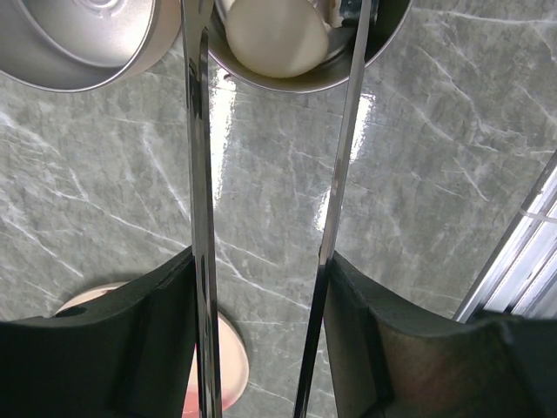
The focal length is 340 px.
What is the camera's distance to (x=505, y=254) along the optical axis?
30.4 centimetres

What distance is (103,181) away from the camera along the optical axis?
0.899 feet

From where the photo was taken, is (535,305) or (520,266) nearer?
(520,266)

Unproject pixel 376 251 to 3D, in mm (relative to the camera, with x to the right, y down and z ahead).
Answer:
(88, 36, 304)

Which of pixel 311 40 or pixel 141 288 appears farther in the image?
pixel 311 40

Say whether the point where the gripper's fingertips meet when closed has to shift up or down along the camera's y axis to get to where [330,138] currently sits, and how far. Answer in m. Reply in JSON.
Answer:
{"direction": "up", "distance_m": 0.073}

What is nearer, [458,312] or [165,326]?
[165,326]

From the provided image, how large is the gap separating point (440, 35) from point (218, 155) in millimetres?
175

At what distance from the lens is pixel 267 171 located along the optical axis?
269 millimetres

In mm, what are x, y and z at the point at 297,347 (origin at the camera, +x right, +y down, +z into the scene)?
(21, 146, 363)

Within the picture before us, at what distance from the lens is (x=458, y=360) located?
0.042 metres

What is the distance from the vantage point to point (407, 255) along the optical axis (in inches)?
12.07

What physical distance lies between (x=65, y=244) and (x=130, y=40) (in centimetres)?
18.9

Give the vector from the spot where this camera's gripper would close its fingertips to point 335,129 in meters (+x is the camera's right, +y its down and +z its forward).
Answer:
(0.049, -0.078, 0.104)

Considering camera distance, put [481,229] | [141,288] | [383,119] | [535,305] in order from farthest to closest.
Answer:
[535,305] → [481,229] → [383,119] → [141,288]

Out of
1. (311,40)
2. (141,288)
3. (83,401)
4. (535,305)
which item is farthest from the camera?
(535,305)

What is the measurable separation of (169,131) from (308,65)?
11.8 cm

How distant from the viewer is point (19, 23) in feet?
0.676

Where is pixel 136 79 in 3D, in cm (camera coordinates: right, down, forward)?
(-9.9, -9.2, 23.7)

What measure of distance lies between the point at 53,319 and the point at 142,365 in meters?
0.023

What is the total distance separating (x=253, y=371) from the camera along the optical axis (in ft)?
1.250

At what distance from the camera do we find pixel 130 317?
0.241ft

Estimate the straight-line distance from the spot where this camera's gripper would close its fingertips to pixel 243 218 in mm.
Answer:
142

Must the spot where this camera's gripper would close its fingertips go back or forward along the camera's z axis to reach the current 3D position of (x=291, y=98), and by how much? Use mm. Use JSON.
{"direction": "forward", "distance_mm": 94}

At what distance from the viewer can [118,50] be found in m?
0.222

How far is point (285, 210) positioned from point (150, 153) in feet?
0.378

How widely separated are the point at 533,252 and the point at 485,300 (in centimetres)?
6.3
